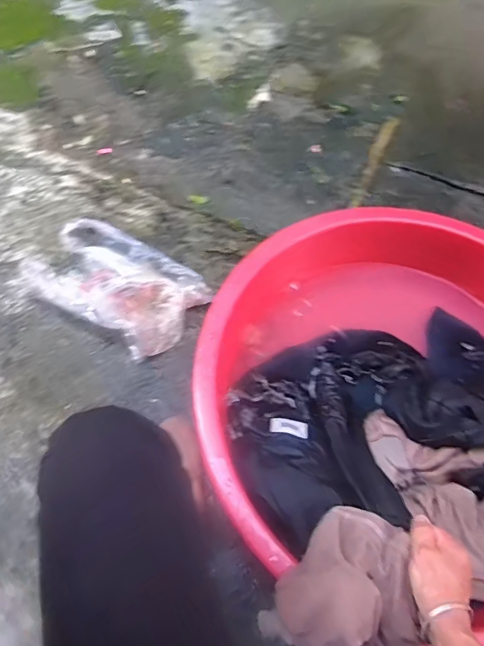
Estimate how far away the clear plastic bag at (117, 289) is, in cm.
99.6
